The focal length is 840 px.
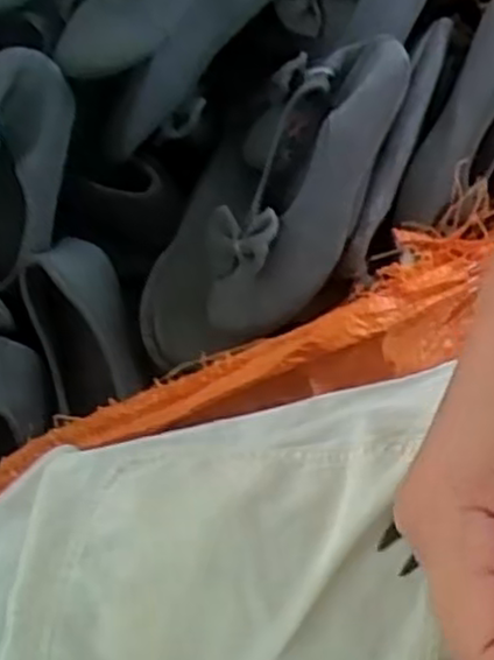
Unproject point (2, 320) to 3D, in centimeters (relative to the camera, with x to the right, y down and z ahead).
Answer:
(-18.7, -0.6, 66.4)

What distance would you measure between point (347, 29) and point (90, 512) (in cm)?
49.4

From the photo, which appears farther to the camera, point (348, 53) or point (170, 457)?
point (348, 53)

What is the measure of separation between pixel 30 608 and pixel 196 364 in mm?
269

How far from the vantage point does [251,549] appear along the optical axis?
313mm

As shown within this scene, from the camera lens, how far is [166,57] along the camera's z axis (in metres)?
0.659

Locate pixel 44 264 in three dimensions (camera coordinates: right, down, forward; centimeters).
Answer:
(-15.3, -4.8, 65.8)

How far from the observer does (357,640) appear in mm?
310

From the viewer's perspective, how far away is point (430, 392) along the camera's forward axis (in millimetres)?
382

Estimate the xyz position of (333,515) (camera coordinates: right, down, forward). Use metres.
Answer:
(0.034, 0.073, 0.323)

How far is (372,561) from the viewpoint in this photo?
1.039 ft

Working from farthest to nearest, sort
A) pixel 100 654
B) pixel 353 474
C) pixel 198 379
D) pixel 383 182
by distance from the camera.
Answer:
pixel 383 182
pixel 198 379
pixel 353 474
pixel 100 654

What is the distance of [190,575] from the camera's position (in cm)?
30.6

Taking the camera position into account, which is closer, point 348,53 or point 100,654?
point 100,654

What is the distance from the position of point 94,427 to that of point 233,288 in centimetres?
14.2

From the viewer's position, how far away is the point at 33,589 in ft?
0.998

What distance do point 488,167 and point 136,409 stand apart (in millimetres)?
361

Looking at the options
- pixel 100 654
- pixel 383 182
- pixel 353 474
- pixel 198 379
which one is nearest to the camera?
pixel 100 654

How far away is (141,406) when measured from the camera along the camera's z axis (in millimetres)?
550

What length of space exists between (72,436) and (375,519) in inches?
11.30

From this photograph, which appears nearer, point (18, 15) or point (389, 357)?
point (389, 357)

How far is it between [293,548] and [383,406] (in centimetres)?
9.2

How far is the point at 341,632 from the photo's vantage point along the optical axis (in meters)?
0.310
